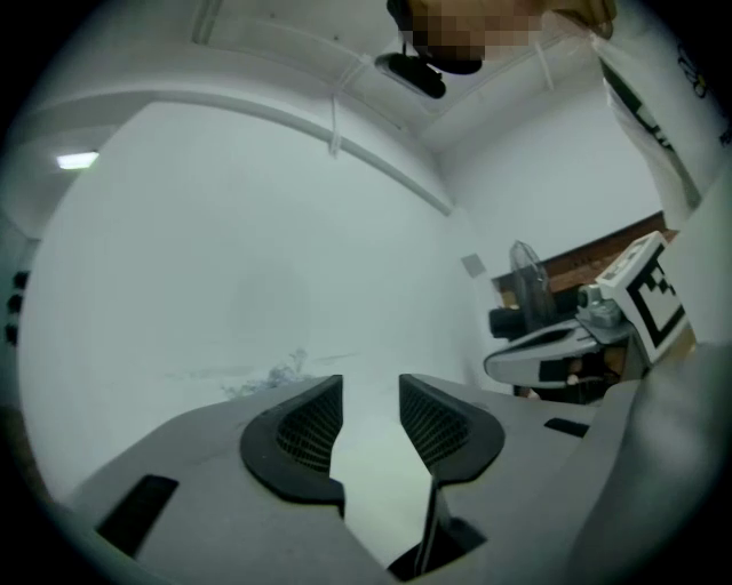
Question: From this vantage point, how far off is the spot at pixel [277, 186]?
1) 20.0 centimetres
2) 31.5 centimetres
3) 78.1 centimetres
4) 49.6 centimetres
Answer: 4)

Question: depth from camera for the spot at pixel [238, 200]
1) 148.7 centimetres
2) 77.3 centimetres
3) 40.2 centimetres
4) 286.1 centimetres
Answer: 3)

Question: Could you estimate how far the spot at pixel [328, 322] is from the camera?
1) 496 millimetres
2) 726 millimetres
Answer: 1)

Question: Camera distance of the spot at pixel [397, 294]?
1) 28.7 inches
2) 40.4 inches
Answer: 1)

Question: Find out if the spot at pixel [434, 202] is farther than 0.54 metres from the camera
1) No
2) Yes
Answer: 2)

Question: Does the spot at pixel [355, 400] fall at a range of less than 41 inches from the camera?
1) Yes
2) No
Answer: 1)

